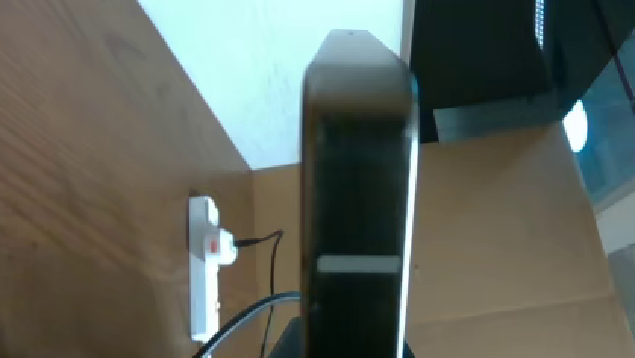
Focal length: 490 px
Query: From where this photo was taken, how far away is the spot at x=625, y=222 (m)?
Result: 2.597 m
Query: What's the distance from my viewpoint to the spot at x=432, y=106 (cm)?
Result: 114.4 cm
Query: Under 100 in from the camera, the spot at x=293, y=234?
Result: yes
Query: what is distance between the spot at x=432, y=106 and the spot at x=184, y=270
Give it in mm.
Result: 704 mm
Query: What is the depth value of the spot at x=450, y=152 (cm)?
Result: 117.4 cm
